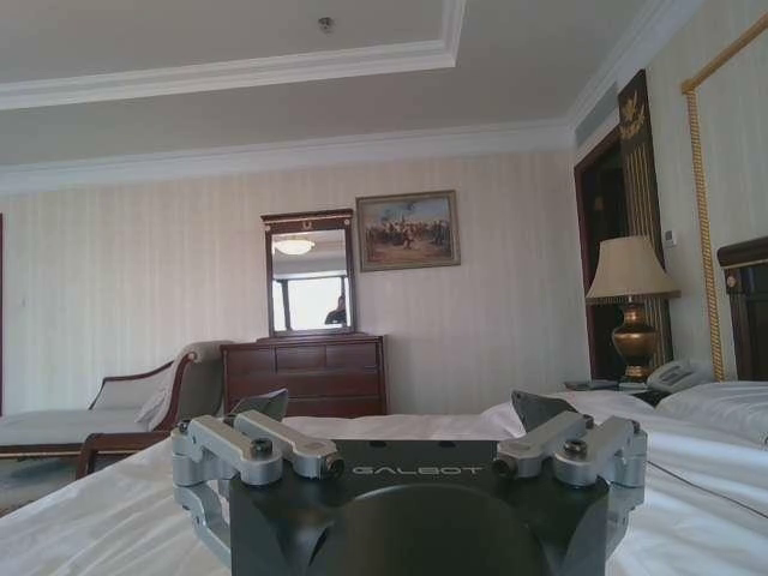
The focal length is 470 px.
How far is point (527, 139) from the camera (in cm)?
370.3
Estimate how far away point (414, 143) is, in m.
3.761
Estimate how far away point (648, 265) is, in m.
2.254
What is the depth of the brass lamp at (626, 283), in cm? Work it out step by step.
Physical size ≈ 56.6 cm
Edge pixels: (606, 240), (656, 345)
Size in pixels = √((656 - 606)² + (345 - 240)²) = 116 px
Distance from the camera = focal length × physical size / size in pixels = 470 × 56.6 / 116 = 229.3 cm
